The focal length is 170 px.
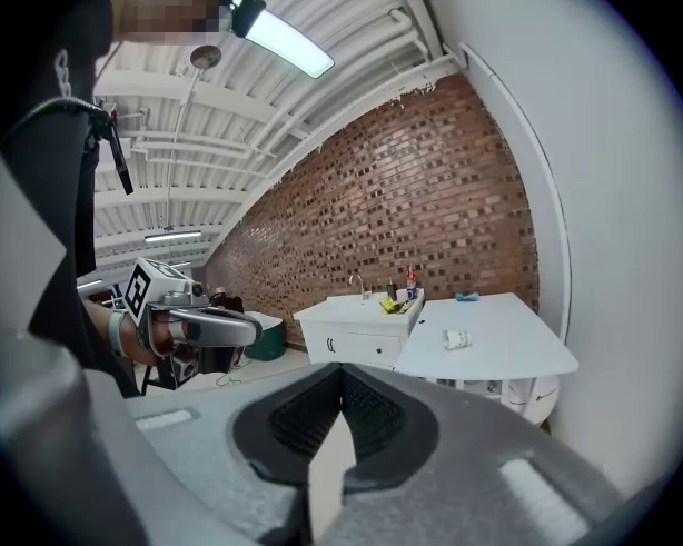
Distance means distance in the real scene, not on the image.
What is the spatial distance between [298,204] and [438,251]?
1592 mm

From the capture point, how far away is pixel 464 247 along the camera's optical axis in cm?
101.5

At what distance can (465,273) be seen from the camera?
3.398ft

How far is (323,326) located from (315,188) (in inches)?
55.74

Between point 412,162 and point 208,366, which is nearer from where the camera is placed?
point 208,366

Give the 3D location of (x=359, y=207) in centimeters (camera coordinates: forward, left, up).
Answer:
(145.1, -16.4, 58.8)

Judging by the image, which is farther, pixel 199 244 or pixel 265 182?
pixel 199 244

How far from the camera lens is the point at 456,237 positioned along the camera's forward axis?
1.04 m

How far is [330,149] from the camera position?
1.52m

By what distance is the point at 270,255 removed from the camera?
2.43 m

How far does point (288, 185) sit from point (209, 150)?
102.7cm

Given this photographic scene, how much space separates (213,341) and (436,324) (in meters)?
0.89

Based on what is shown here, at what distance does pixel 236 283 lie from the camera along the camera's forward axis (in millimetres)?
3545

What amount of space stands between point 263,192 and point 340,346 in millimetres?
2444

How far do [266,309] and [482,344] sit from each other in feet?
9.83

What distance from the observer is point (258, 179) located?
8.119 feet

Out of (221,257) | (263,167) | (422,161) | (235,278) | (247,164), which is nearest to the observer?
(422,161)

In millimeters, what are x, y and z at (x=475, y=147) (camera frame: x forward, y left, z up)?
(820, -922, 875)

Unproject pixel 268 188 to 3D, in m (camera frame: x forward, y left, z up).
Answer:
(2.237, 1.073, 1.251)

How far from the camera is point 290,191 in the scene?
195.9cm

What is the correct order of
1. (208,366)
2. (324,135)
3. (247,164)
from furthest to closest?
(247,164) > (324,135) > (208,366)

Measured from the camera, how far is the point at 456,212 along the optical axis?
100.7 centimetres

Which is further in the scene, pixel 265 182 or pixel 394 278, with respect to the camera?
pixel 265 182
